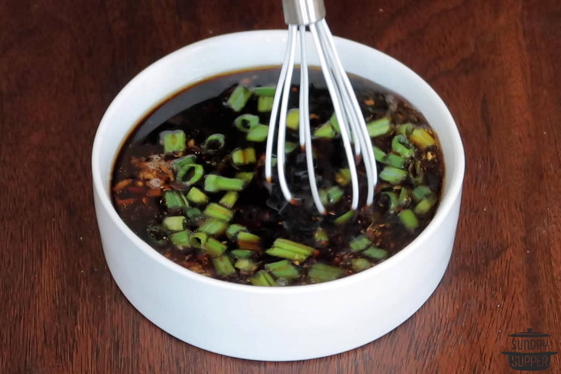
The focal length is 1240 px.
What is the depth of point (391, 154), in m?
0.514
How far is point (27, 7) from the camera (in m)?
0.630
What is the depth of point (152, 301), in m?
0.464
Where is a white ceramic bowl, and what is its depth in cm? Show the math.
Pixel: (288, 305)
Opposite edges: (95, 148), (428, 294)
Span in the image = sqrt((428 - 95)^2 + (294 - 148)^2) = 364 px
Real span ≈ 13.5 cm
Depth = focal length * real span / span in the image = 1240 * 13.5 / 364 = 46.0 cm
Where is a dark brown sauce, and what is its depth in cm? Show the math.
Pixel: (260, 196)
Opposite edges: (116, 160), (439, 187)
Span in the image = sqrt((439 - 116)^2 + (187 - 160)^2) = 324 px
Real span ≈ 13.3 cm
Depth = focal length * real span / span in the image = 1240 * 13.3 / 324 = 50.9 cm
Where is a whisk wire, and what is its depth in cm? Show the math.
Pixel: (339, 116)
Opposite edges: (313, 23), (357, 207)
Span in the image = sqrt((357 - 313)^2 + (207 - 23)^2) = 189 px
Real span ≈ 7.1 cm
Depth = focal length * real span / span in the image = 1240 * 7.1 / 189 = 46.6 cm
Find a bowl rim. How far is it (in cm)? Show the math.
Pixel: (276, 290)
Opposite edges: (91, 164), (462, 184)
Span in the image = sqrt((462 - 91)^2 + (184 - 164)^2) = 372 px
Real span ≈ 13.7 cm
Depth = focal length * real span / span in the image = 1240 * 13.7 / 372 = 45.7 cm
